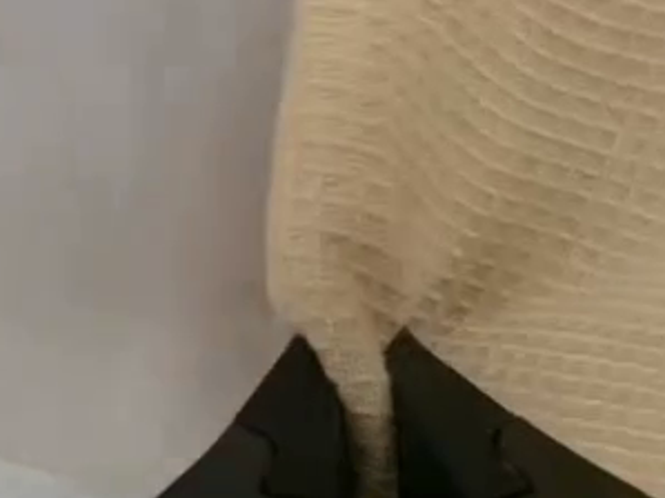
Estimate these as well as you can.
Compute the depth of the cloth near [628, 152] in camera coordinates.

14 cm.

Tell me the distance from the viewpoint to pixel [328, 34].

11 cm.

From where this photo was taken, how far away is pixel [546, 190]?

13 cm.

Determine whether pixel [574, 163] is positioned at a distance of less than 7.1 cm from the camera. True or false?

False.

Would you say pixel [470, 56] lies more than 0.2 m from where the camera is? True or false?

False.

